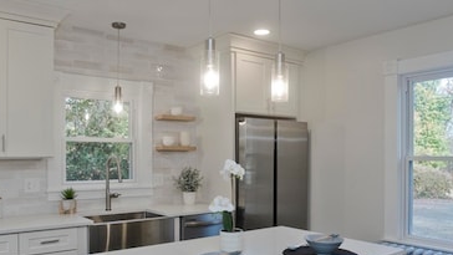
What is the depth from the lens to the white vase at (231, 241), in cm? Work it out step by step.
Edge pixels: (220, 241), (243, 241)
Actual size across the line of sight ≈ 11.2 cm
Size in the image = 243 − 220 = 23 px
Focal length ≈ 410 px
Distance from the camera = focal length × actual size / size in the image = 410 × 11.2 / 23 = 199.7 cm
